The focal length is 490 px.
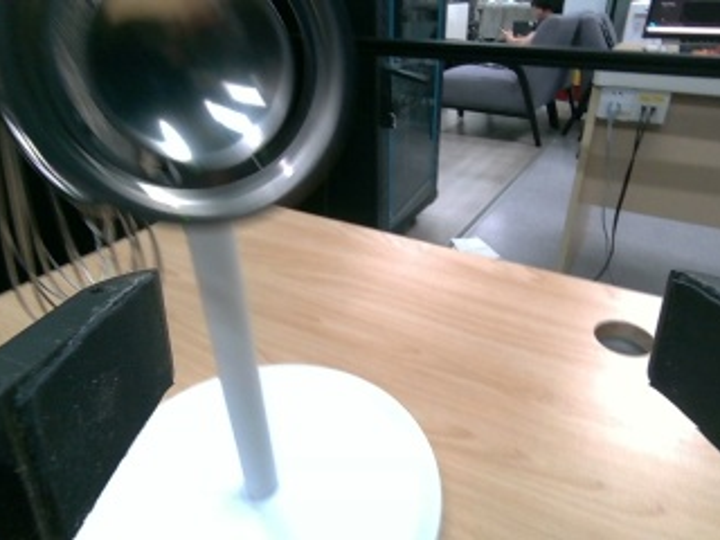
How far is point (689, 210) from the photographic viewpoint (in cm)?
136.0

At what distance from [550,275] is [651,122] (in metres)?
1.07

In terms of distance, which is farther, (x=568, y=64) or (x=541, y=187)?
(x=541, y=187)

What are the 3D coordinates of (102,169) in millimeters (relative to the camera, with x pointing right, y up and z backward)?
(-82, 32, -160)

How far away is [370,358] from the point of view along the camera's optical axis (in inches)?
15.59

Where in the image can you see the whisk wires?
(30, 241)

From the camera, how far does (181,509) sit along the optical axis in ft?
0.91

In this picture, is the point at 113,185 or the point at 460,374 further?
the point at 460,374

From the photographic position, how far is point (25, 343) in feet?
0.22

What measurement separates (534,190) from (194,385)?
94.13 inches

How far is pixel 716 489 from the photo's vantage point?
0.28 meters

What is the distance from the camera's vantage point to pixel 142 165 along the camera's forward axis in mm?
169

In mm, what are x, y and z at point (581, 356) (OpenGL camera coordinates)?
(182, -71, -393)

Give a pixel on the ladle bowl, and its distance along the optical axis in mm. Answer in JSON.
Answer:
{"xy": [158, 95], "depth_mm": 169}

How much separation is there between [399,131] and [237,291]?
5.571 ft

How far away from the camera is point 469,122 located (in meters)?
3.67

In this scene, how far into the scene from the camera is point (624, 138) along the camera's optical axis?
4.425 feet

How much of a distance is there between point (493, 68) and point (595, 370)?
301.1 cm

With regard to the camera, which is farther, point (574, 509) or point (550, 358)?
point (550, 358)
